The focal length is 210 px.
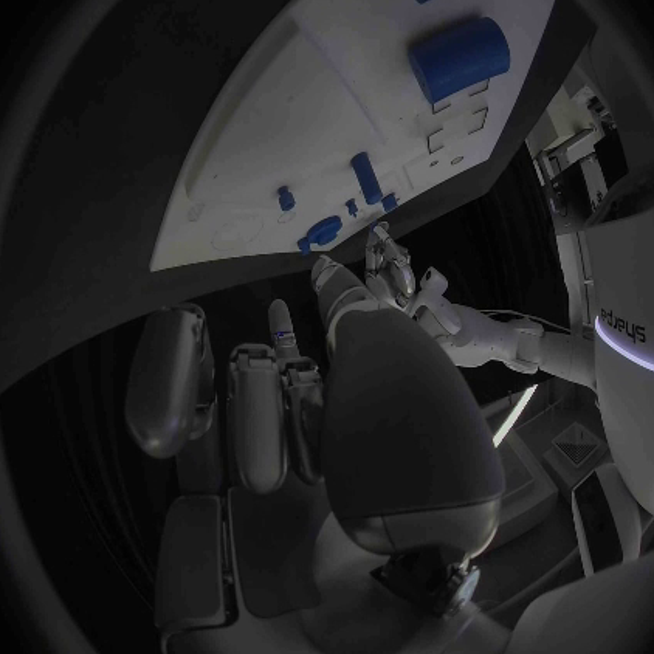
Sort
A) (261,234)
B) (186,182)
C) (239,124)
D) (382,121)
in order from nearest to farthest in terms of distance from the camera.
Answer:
1. (239,124)
2. (186,182)
3. (382,121)
4. (261,234)

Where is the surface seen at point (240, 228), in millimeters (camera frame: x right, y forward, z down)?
(-98, 216, -90)

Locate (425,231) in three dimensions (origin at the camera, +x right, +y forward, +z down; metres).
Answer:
(0.642, 1.224, -0.509)

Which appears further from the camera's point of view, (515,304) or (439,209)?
(515,304)

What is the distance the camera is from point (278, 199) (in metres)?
0.175

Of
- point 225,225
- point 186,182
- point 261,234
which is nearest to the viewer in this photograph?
point 186,182

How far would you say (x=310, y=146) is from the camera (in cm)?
13.1

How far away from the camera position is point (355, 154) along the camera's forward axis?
0.525 feet

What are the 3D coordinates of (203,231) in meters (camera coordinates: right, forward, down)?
(-0.124, 0.181, -0.078)

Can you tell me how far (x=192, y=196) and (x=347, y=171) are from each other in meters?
0.139

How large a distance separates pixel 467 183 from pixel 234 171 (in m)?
0.522

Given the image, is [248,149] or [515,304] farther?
[515,304]

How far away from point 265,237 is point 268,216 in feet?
0.160

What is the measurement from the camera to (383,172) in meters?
0.236

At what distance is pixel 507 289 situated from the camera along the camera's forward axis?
3.613 ft

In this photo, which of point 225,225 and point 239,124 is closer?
point 239,124

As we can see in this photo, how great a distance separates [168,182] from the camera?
11.1cm

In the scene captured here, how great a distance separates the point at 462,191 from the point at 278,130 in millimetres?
553

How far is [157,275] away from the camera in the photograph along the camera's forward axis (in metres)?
0.198

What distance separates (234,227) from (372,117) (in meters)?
0.162

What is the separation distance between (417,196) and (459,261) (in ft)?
3.543

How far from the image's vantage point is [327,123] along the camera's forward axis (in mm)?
115

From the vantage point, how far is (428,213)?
1.856 feet
